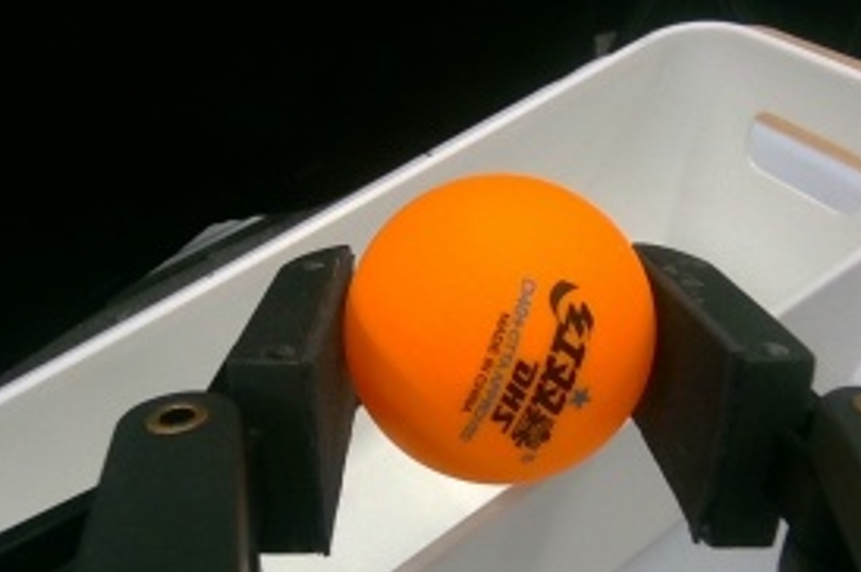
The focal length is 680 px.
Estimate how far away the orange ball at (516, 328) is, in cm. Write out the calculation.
Real size ≈ 4.1 cm
Edge pixels: (347, 328), (655, 328)
Apparent size = 655 - 347 = 308 px
Depth = focal length * real size / apparent size = 680 * 4.1 / 308 = 9.1 cm
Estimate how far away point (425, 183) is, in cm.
19.4
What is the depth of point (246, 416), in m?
0.078
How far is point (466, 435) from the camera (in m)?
0.086
